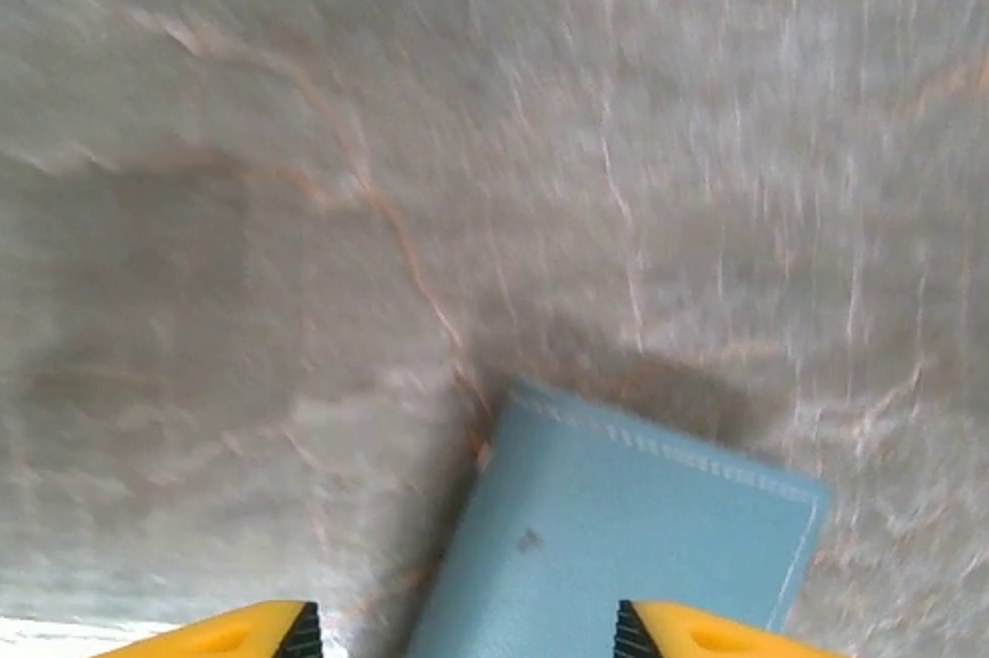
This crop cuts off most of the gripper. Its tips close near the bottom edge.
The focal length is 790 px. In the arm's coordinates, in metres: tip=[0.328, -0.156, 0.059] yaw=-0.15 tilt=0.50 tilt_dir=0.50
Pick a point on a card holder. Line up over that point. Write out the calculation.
Card holder: pixel (625, 567)
Where the gripper would land: (357, 505)
Offset right in the picture ≈ 0.042 m
Offset up in the picture ≈ -0.012 m
Picture right, in the arm's axes = (cos(yaw), sin(yaw)) = (cos(-0.15), sin(-0.15)) = (0.989, -0.149)
Picture up, in the arm's axes = (-sin(yaw), cos(yaw)) = (0.149, 0.989)
Move = offset right × picture right + offset up × picture up = 0.042 × (0.989, -0.149) + (-0.012) × (0.149, 0.989) = (0.040, -0.018) m
Goal = tip + move = (0.328, -0.156) + (0.040, -0.018) = (0.368, -0.174) m
Distance to move = √(0.040² + (-0.018)²) = 0.044 m
Already lined up (within 0.02 m)? 0.044 ≥ 0.02, so no
